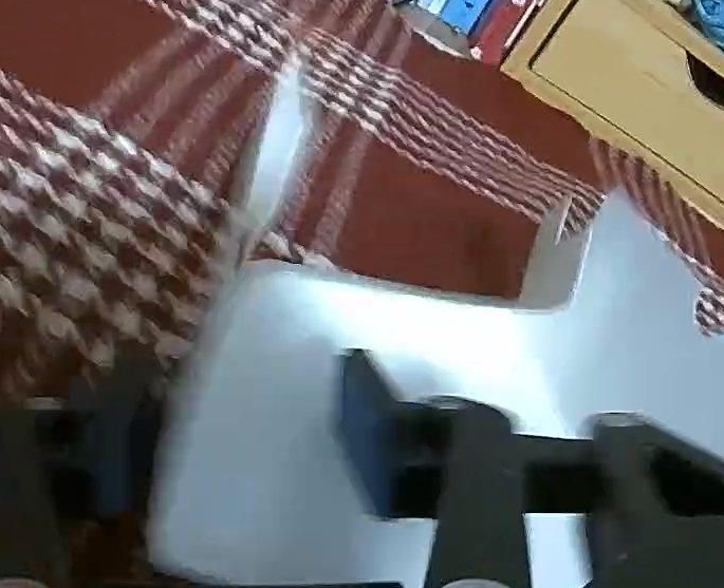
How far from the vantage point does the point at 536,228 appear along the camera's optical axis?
12.66 inches

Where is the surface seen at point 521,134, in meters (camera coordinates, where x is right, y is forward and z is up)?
(0.081, 0.383, 0.077)

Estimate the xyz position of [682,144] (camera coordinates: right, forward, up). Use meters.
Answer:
(0.211, 0.479, 0.090)

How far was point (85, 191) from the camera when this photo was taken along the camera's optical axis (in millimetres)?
195

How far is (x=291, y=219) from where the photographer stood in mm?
233

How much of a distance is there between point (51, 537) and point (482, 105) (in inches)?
13.64

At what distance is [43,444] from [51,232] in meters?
0.10

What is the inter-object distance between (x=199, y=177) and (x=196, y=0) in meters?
0.11

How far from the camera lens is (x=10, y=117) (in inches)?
7.72

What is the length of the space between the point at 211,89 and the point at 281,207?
0.06 m

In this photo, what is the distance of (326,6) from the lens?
1.189 ft

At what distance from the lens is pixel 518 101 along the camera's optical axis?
41.2 centimetres

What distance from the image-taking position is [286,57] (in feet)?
1.00

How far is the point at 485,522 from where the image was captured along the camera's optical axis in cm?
7.8

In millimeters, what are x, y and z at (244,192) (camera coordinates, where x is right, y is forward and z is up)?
(-34, 229, 30)

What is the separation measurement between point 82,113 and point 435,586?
0.19 meters

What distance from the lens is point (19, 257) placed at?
0.554 feet
